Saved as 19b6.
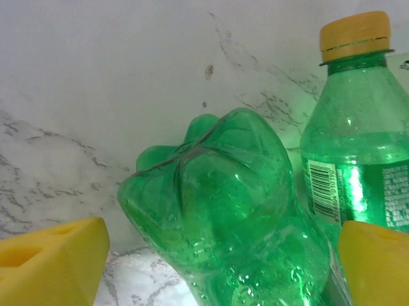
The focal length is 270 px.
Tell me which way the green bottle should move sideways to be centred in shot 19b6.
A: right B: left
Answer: B
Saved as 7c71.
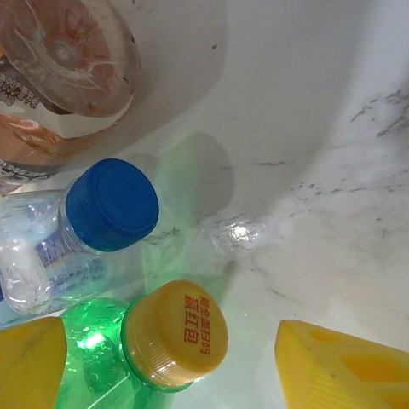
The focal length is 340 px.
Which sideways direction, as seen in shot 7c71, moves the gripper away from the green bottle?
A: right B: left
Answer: A
